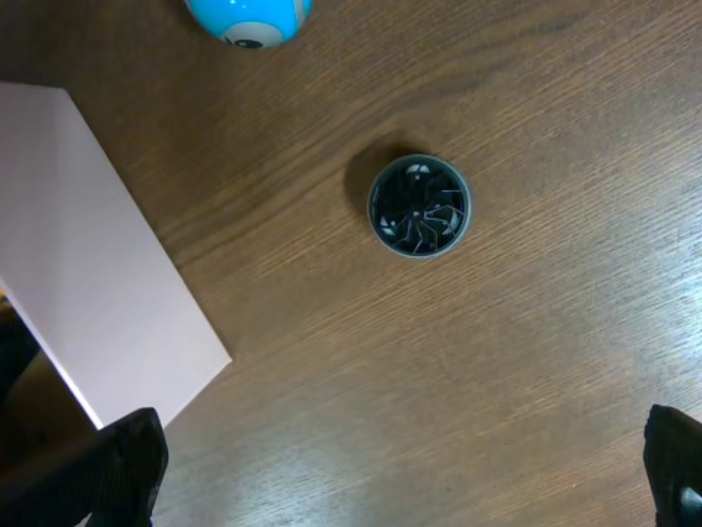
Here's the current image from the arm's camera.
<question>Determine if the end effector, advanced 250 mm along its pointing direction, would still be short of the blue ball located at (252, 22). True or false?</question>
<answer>false</answer>
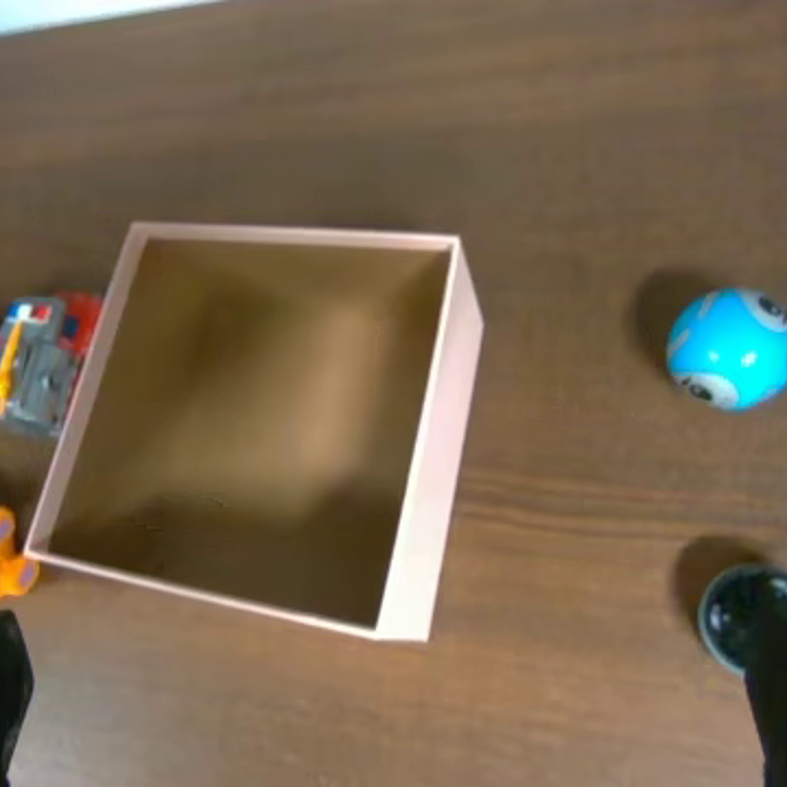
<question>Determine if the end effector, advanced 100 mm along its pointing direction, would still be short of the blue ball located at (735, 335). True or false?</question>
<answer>true</answer>
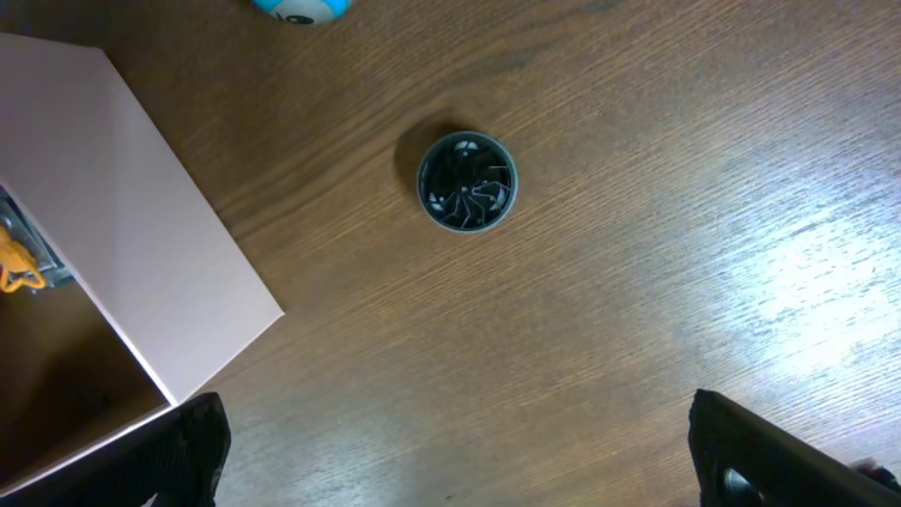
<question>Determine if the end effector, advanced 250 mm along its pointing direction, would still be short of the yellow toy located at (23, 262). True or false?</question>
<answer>false</answer>
